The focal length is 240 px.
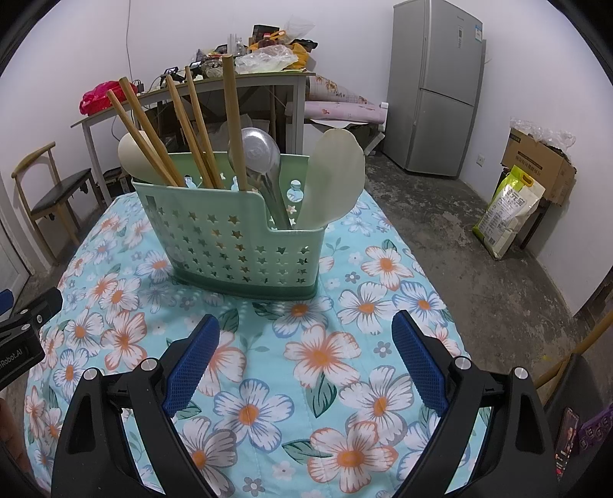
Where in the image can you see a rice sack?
(510, 211)

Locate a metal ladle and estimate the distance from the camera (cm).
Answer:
[257, 153], 18.5 cm

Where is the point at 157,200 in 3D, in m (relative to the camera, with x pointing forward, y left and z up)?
(0.170, 0.125, 0.045)

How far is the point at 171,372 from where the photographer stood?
6.2 centimetres

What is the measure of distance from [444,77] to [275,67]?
4.495ft

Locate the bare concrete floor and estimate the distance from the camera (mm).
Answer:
(460,238), 1161 mm

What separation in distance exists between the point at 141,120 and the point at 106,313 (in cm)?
21.4

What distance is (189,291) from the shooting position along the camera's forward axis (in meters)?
0.240

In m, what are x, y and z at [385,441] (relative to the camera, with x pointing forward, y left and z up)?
(0.139, -0.068, -0.155)

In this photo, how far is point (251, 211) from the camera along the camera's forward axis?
168mm

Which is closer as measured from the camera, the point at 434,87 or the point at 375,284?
the point at 375,284

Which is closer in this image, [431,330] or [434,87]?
[431,330]

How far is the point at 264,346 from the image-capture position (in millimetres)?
205

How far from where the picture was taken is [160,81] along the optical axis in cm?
94.0

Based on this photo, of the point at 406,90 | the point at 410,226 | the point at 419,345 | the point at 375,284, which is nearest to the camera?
the point at 419,345

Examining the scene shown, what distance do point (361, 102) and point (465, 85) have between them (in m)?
0.959

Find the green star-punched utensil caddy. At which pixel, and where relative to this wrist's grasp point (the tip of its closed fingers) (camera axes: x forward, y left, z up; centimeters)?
[238,245], offset (7.1, 5.8, 4.3)

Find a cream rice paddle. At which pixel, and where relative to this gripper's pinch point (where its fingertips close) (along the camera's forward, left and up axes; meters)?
(134, 157), offset (0.025, 0.148, 0.120)

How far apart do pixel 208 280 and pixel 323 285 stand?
0.427ft

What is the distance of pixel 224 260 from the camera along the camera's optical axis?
217 mm

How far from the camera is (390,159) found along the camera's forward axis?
196.7cm

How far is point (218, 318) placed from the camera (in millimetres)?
222
